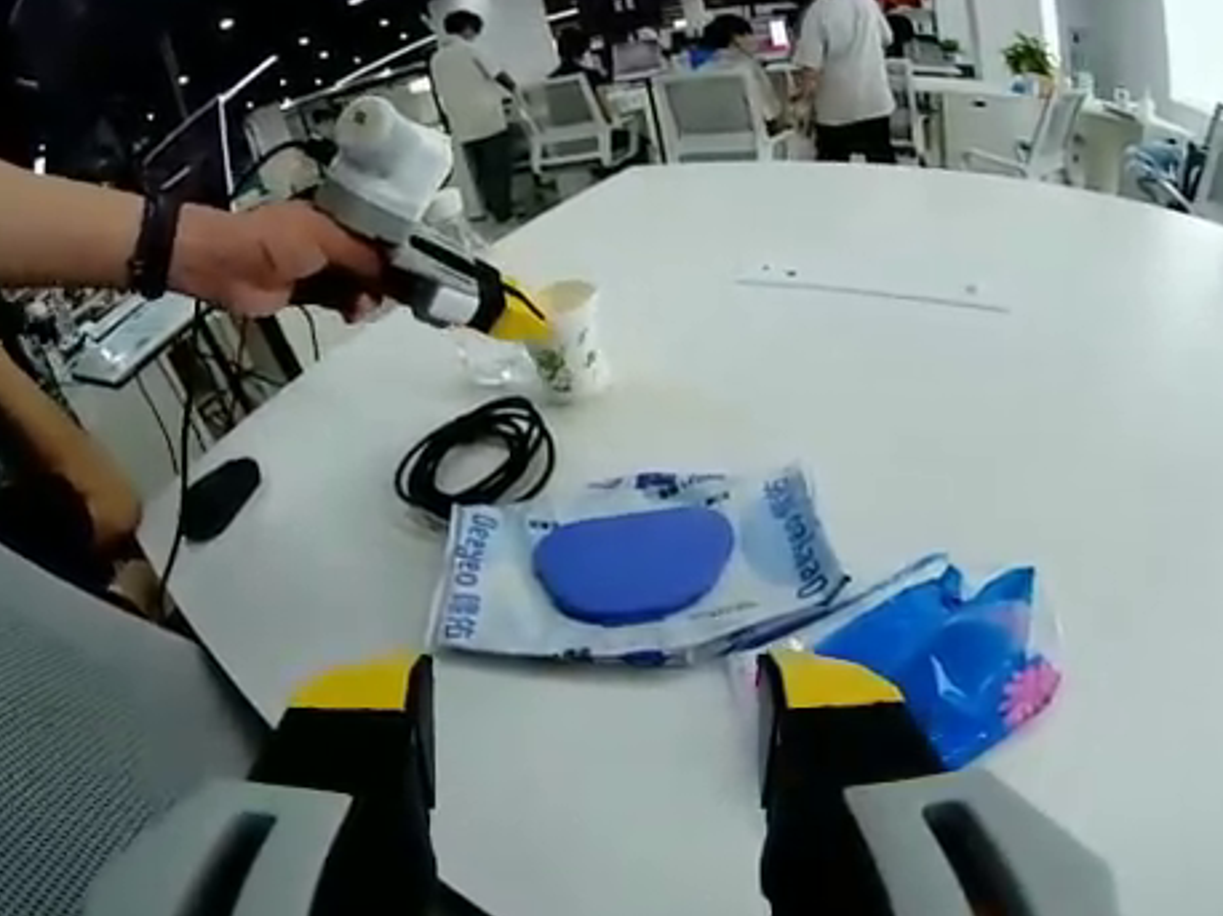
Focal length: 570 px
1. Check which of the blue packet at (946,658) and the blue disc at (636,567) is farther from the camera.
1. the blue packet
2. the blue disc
2
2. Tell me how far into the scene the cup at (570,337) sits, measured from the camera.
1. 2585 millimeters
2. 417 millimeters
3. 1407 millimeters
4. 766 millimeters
2
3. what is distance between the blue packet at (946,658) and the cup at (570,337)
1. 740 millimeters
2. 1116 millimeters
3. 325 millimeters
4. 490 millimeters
3
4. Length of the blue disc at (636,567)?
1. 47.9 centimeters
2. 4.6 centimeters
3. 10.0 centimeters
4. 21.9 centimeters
3
